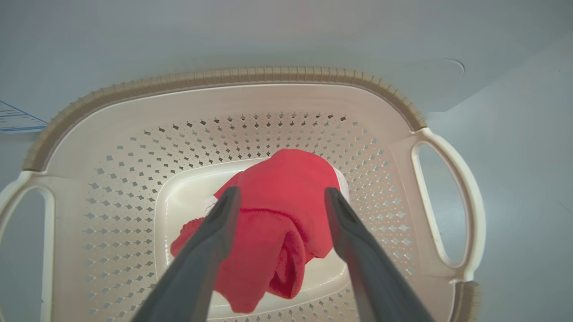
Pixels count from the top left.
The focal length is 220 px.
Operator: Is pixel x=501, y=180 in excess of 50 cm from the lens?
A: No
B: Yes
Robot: A
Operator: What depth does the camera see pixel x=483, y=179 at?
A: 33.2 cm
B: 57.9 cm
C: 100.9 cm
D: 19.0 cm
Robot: A
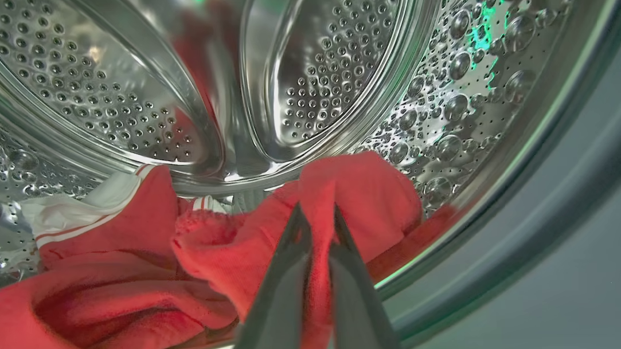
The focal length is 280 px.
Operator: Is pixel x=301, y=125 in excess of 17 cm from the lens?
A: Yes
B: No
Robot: A
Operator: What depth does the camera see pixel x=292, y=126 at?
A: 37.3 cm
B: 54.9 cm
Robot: A
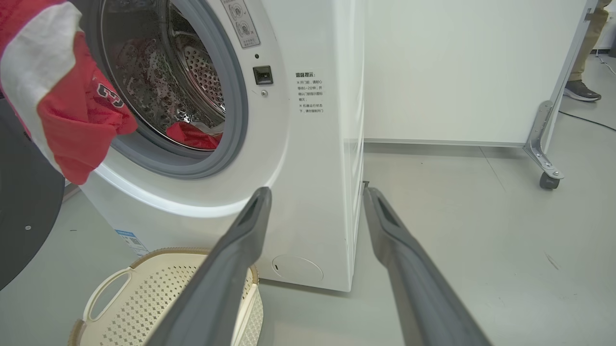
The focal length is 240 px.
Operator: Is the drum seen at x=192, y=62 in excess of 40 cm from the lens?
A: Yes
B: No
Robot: A
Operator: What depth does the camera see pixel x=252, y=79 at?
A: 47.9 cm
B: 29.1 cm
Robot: B
